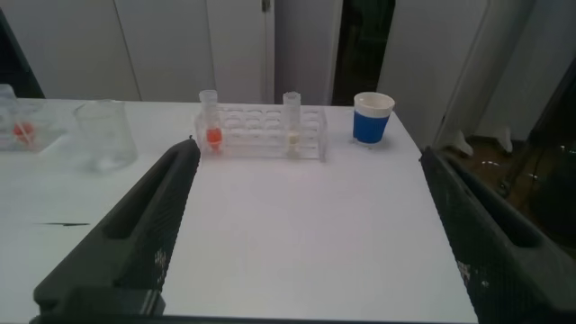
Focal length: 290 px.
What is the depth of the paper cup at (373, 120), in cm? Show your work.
Physical size ≈ 10.3 cm
Edge pixels: (372, 143), (375, 92)
Apparent size = √((375 − 372)² + (143 − 92)²) = 51 px
Depth = focal length × physical size ÷ apparent size = 290 × 10.3 ÷ 51 = 58.6 cm
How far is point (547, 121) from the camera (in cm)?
92.3
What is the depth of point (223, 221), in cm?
42.6
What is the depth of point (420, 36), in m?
1.44
